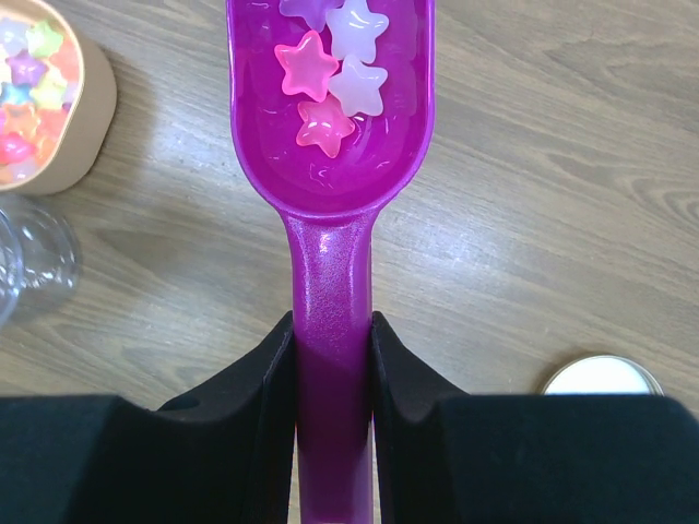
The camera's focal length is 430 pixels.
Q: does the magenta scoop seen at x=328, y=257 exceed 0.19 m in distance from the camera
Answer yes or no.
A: No.
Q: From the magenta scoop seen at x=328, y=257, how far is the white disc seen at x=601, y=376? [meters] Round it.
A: 0.24 m.
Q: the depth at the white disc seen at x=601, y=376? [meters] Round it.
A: 0.27 m.
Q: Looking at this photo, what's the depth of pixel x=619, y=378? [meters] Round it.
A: 0.27 m.
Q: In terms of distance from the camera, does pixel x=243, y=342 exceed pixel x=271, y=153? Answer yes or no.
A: Yes.
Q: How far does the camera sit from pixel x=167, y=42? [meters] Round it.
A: 0.26 m.
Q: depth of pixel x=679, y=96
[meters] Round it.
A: 0.27 m.
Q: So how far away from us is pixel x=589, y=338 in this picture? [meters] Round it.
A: 0.28 m.
